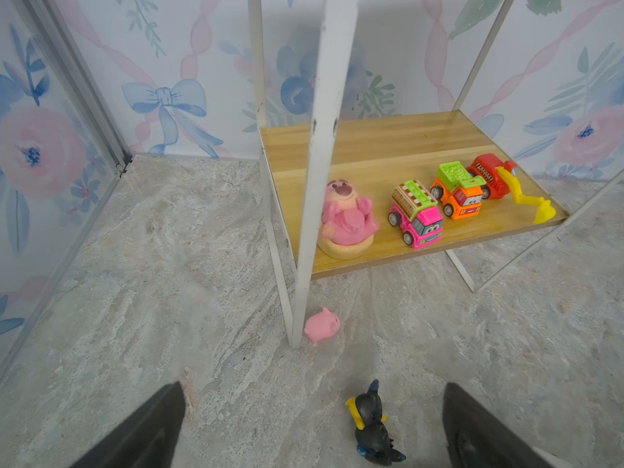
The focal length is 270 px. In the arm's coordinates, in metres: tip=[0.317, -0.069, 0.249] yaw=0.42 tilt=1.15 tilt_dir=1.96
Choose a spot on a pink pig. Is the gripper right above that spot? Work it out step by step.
Pink pig: pixel (323, 323)
Going straight down, the gripper lands at: (292, 450)
Error right in the picture: about 0.034 m
Error up in the picture: about 0.117 m
Picture right, in the arm's axes = (cos(yaw), sin(yaw)) = (cos(0.42), sin(0.42)) = (0.913, 0.408)
Picture up, in the arm's axes = (-sin(yaw), cos(yaw)) = (-0.408, 0.913)
Move = error right * picture right + error up * picture up = 0.034 * (0.913, 0.408) + 0.117 * (-0.408, 0.913) = (-0.017, 0.121) m
Target = tip + move = (0.317, -0.069) + (-0.017, 0.121) = (0.300, 0.052) m
Length of the move = sqrt((-0.017)^2 + 0.121^2) = 0.122 m
Lined up (within 0.02 m)? 0.122 >= 0.02, so no
